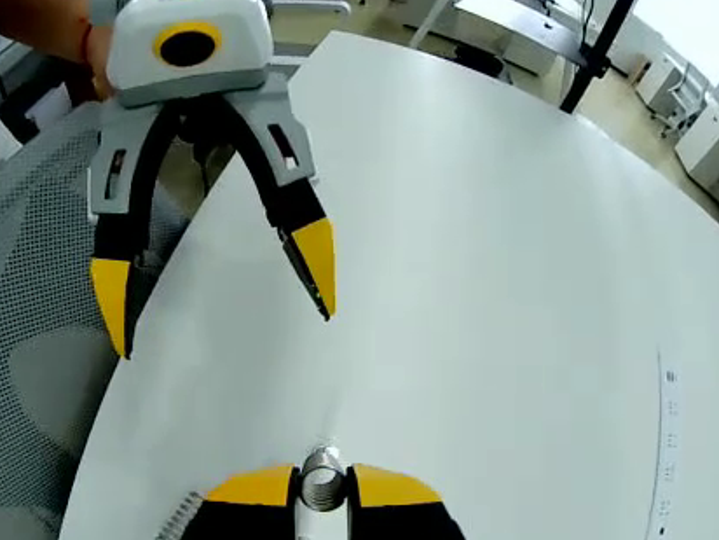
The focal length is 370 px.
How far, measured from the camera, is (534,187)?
44.1cm

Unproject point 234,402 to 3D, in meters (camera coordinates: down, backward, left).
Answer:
(0.099, -0.253, 0.093)

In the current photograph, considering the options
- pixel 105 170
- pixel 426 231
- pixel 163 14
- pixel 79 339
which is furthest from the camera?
pixel 426 231

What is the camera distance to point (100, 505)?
0.186 meters

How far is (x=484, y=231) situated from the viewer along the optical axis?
382mm

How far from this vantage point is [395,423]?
0.267m

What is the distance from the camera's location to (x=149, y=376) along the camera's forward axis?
0.248 metres

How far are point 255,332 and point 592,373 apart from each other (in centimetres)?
33.5

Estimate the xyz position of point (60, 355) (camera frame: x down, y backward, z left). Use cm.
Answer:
(6.7, -22.4, 24.4)

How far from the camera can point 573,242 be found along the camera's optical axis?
40.7 centimetres

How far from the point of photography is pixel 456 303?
1.086ft

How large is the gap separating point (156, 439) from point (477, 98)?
2.007 ft

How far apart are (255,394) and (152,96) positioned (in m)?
0.214

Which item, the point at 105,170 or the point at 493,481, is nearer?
the point at 105,170

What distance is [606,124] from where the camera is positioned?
2273 mm

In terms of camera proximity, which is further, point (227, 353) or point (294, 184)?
point (227, 353)

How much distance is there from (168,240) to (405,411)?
0.859 ft

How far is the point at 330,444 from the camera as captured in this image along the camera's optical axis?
250 mm

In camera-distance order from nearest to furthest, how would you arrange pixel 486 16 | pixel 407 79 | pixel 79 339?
pixel 79 339, pixel 407 79, pixel 486 16

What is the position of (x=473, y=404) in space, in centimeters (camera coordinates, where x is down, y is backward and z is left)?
(11.0, -28.6, -9.8)

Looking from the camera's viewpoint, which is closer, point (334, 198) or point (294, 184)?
point (294, 184)

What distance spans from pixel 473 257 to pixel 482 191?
0.331ft

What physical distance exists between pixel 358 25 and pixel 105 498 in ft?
9.612
